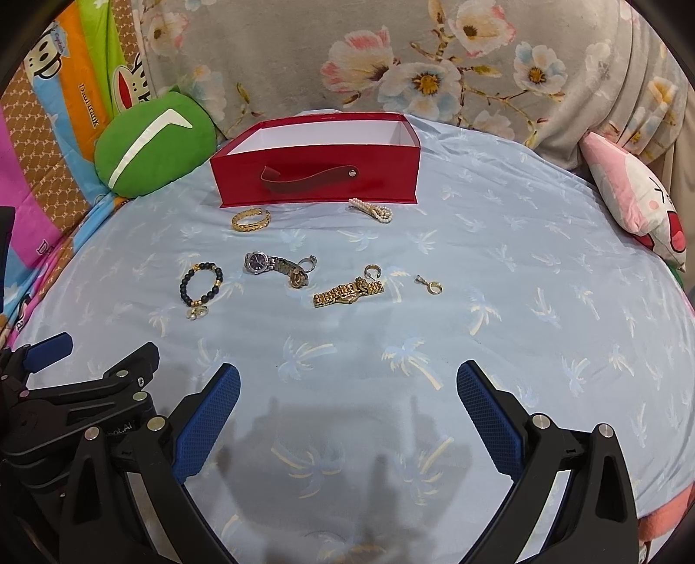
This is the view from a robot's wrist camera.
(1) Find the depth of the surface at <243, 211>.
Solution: Approximately 37.5 centimetres.
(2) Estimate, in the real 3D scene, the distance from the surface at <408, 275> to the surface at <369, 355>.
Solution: It comes to 10.4 centimetres.
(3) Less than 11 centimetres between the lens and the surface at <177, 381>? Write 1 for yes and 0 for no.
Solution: 0
